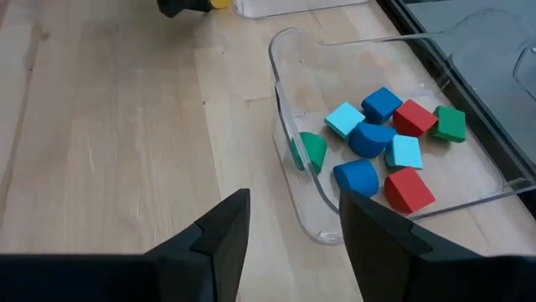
Scanning the photo from top to bottom, which of the blue block located at 345,117 or the red block located at 408,194 would you reach last?

the red block

Mirror this picture across its horizontal midline: is the red block located at 408,194 now left or right of centre?

right

From the wrist camera's view, if the gripper slides left, is it moving away from or toward the red block located at 408,194?

away from

